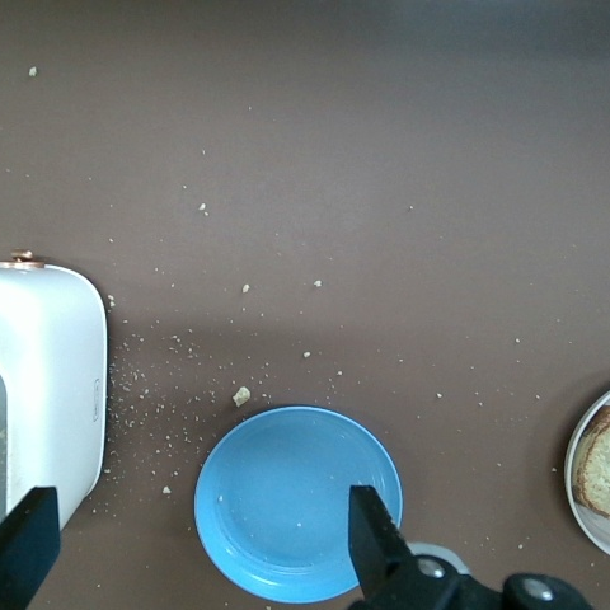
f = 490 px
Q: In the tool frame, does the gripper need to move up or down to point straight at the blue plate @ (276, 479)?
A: In the gripper frame, pointing straight at the blue plate @ (276, 479) requires the gripper to move down.
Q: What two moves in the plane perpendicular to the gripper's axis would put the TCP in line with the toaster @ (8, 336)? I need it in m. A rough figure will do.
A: The sideways and vertical offset from the gripper's axis to the toaster @ (8, 336) is 0.14 m to the left and 0.03 m up.
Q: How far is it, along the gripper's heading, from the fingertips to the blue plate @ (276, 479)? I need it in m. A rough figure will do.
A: 0.31 m.
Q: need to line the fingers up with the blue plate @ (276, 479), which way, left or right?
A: Right, no doubt.
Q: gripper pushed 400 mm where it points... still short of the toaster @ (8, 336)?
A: no
